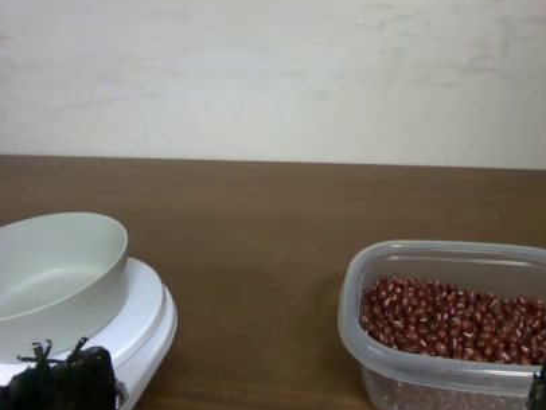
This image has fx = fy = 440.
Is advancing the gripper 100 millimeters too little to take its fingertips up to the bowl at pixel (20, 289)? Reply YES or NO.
YES
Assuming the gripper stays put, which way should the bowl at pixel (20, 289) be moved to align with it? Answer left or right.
right
